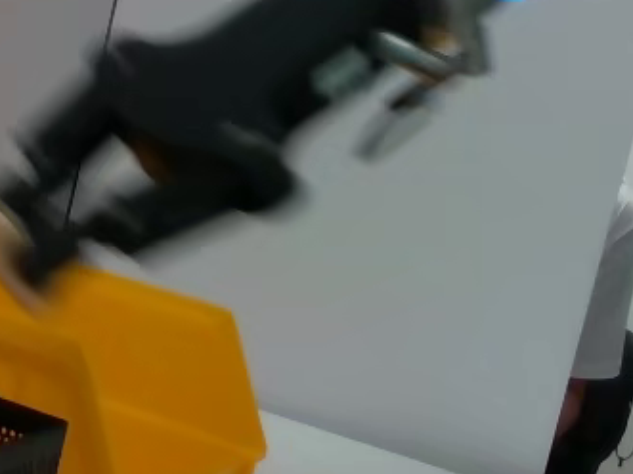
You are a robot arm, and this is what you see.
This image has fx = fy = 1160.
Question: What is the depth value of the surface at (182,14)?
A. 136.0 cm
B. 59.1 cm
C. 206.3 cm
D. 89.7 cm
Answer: D

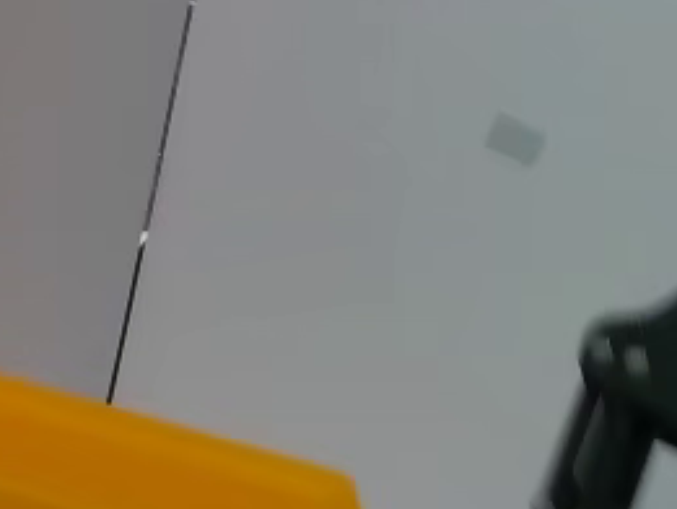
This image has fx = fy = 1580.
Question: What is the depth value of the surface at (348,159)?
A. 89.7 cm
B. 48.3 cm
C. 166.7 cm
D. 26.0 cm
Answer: A

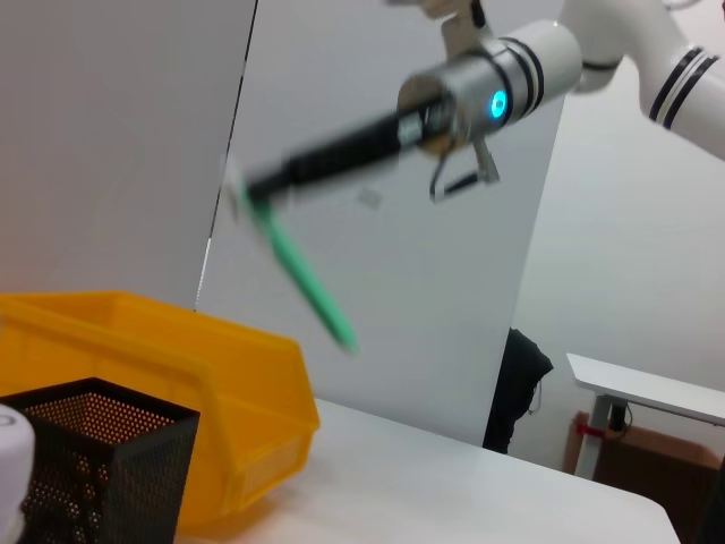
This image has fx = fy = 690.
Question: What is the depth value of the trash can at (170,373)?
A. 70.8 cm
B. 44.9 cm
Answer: B

